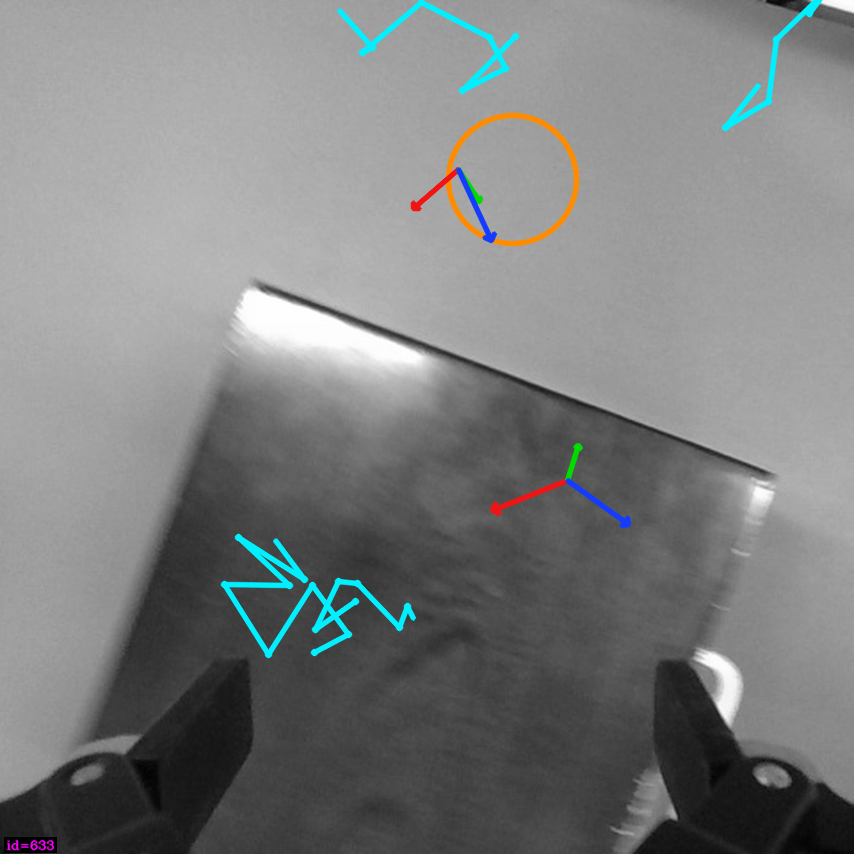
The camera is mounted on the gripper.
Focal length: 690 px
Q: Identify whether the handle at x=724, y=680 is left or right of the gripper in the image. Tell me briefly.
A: With the gripper as reference, the handle at x=724, y=680 sits to the right.
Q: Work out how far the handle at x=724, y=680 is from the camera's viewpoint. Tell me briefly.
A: The z-distance from the camera to the handle at x=724, y=680 is 14.3 inches.
